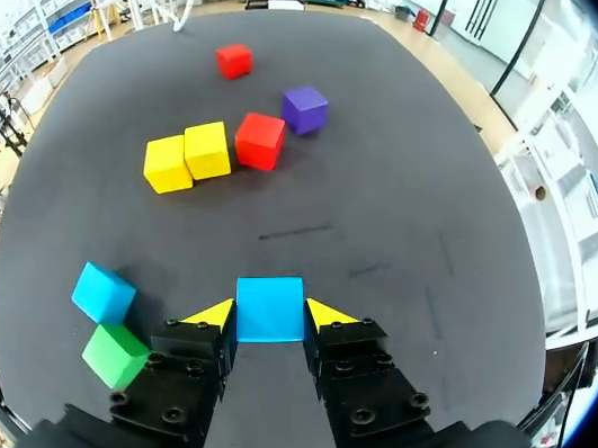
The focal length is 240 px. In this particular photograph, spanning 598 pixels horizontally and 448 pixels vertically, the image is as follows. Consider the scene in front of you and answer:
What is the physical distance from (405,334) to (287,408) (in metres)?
0.095

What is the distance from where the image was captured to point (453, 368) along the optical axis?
0.138 meters

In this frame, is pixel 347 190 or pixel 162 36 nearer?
pixel 347 190

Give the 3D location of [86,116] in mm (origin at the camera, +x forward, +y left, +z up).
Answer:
(184, 264, 134)

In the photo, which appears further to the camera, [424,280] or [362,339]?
[424,280]

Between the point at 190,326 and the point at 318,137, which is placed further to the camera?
the point at 318,137

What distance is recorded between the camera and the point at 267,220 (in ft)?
0.548

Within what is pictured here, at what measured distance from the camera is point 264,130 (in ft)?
0.533

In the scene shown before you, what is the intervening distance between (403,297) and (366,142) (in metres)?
0.142

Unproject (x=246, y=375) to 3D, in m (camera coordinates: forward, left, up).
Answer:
(0.124, 0.031, -0.095)

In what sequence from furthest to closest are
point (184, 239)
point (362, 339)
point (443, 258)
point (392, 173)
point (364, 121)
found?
1. point (364, 121)
2. point (392, 173)
3. point (443, 258)
4. point (184, 239)
5. point (362, 339)

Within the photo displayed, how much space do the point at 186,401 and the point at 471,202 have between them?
27.7 centimetres

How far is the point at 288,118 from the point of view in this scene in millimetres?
197

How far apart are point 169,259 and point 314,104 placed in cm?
16.6

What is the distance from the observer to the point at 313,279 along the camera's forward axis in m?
0.155

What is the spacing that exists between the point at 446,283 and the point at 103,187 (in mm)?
306

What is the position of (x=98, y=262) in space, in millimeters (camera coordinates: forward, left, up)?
(132, 151, -32)

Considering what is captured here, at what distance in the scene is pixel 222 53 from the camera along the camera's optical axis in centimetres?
20.5

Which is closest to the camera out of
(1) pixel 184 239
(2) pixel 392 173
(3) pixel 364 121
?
(1) pixel 184 239

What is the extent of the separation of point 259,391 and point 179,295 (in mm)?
81

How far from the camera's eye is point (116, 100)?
198mm

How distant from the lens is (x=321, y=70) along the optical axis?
0.255 m

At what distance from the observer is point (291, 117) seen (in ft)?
0.635
